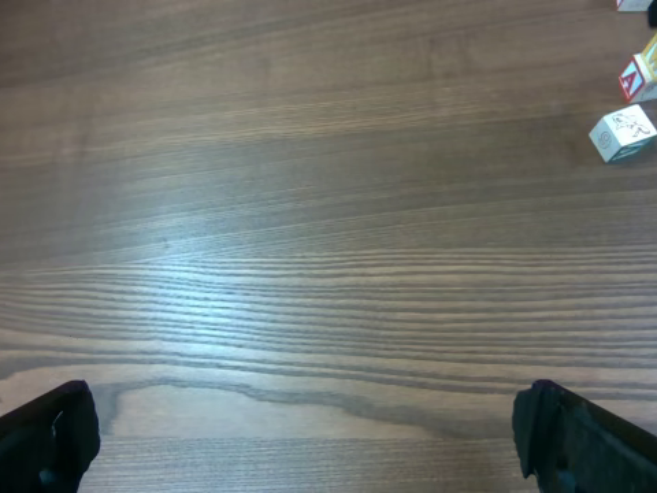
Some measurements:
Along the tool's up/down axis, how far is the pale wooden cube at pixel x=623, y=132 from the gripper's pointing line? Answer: up 0.1 centimetres
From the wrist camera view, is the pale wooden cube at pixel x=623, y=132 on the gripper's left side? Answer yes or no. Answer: no
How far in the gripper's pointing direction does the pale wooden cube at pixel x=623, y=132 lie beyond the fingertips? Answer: roughly 28.3 centimetres
